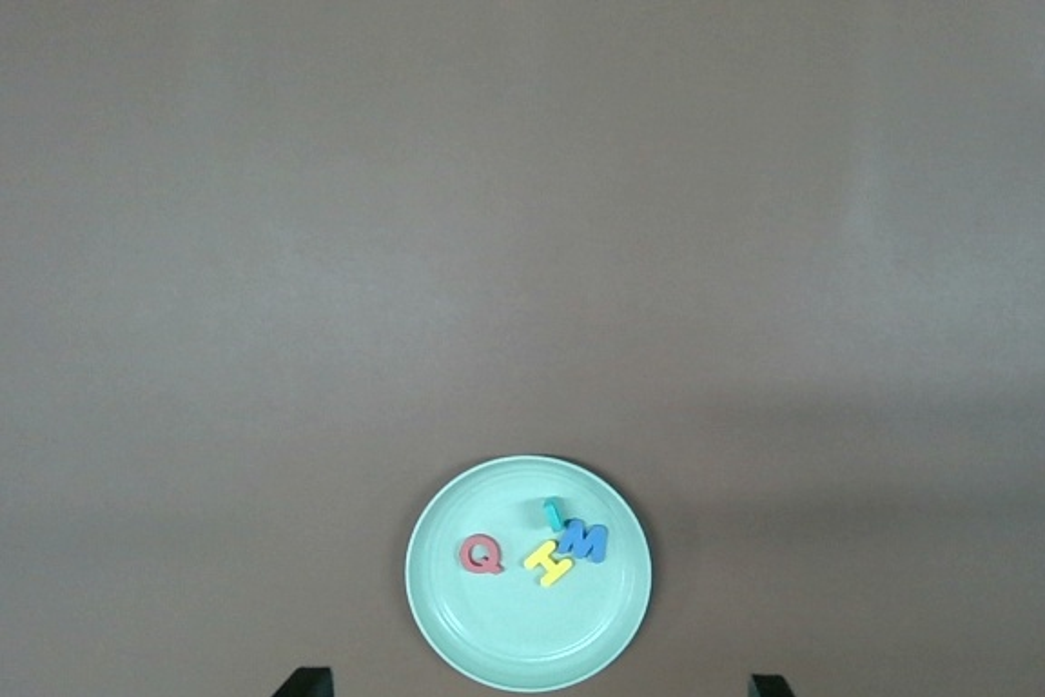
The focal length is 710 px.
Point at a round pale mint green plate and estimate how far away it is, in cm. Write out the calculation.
Pixel: (521, 636)
Edge pixels: (407, 573), (650, 573)
Apparent span = 650 − 407 = 243 px
Physical span ≈ 19.9 cm
Distance = focal length × physical span ÷ apparent span = 710 × 19.9 ÷ 243 = 58.1 cm
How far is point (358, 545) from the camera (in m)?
0.592
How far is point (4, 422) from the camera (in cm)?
57.1
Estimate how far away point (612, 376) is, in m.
0.579
